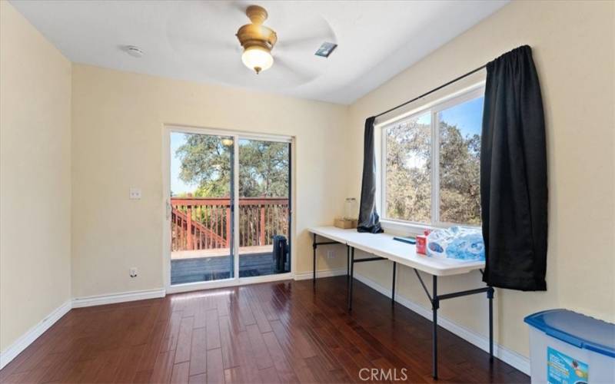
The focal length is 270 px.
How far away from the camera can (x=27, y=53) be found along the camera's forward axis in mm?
2121

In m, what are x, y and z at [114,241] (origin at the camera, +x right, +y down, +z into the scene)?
(-2.14, 0.55, 2.93)

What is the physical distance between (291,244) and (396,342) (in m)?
1.95

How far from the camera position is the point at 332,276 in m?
3.91

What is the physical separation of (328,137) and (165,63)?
221cm

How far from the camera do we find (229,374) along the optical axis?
177 cm

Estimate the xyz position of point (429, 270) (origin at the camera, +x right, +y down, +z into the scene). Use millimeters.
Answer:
(803, 519, 1748)

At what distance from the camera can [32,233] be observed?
2195 millimetres

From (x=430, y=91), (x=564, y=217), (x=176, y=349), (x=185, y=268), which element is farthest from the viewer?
(x=185, y=268)

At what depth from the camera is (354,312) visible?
2707 millimetres

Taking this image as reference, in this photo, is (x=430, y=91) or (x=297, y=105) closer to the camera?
(x=430, y=91)

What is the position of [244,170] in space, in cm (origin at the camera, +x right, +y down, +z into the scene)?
(-85, -28, 357)

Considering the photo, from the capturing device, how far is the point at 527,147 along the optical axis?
1.71m

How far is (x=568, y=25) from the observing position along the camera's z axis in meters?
1.56

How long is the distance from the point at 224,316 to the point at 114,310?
3.90 ft

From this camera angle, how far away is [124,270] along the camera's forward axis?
117 inches

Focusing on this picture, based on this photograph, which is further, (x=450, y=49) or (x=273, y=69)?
(x=273, y=69)

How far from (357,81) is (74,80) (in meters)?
3.08

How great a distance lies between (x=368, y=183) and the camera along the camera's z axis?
11.0 feet

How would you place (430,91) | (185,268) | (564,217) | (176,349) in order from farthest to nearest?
(185,268)
(430,91)
(176,349)
(564,217)

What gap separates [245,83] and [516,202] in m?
2.96

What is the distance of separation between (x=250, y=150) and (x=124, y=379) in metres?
2.64

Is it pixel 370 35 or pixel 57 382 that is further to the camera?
pixel 370 35
